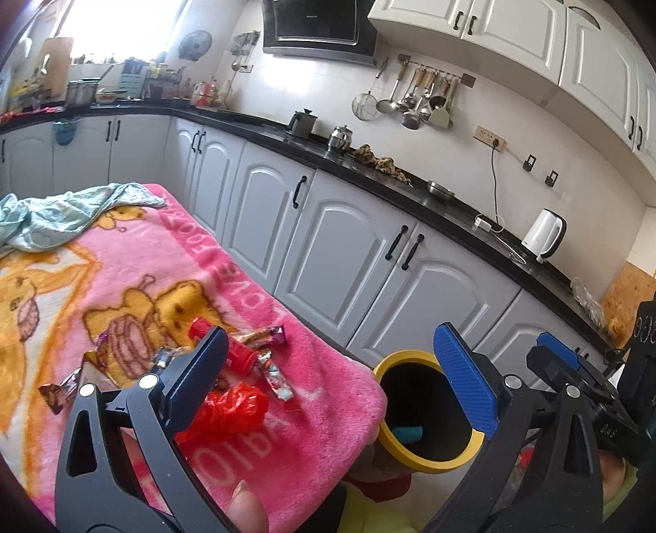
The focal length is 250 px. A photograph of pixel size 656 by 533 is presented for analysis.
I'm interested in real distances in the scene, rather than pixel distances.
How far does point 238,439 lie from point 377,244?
703 millimetres

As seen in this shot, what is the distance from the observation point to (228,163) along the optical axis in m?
1.07

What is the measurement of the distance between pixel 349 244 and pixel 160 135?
57.79 inches

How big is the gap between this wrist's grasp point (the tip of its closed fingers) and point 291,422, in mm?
188

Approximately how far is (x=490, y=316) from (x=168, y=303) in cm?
83.7

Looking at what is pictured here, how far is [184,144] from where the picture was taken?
4.029ft

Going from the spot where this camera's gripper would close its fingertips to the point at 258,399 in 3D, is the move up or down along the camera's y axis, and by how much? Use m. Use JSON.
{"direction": "down", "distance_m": 0.098}

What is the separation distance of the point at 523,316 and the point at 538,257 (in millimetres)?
391

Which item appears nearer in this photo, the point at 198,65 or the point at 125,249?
the point at 125,249

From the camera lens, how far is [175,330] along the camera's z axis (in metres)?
0.28

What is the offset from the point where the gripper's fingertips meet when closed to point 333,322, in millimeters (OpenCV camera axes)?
(20, 215, 865)

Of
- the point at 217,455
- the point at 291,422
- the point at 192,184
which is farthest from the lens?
the point at 192,184

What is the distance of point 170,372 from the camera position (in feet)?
0.23

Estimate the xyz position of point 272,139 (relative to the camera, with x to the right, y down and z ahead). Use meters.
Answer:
(-0.216, -0.475, 0.891)

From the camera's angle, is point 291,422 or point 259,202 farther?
point 259,202

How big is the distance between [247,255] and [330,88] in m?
1.10

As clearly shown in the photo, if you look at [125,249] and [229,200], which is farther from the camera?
[229,200]

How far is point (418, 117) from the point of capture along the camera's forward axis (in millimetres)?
1093

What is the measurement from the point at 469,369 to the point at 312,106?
64.67 inches

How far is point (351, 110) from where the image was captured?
126.0 cm

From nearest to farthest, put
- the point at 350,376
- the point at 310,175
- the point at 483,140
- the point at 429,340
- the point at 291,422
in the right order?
the point at 291,422 → the point at 350,376 → the point at 429,340 → the point at 310,175 → the point at 483,140

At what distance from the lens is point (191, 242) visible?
0.45 m

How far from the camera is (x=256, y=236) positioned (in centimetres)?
109.1

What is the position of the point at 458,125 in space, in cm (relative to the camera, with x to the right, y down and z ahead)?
(65.3, -67.6, 100.9)

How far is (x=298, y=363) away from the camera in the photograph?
310 millimetres

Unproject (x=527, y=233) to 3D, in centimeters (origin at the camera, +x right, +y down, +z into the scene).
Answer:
(98.8, -13.5, 96.3)

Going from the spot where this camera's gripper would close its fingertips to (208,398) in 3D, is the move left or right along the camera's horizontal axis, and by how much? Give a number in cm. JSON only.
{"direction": "left", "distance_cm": 11.1}
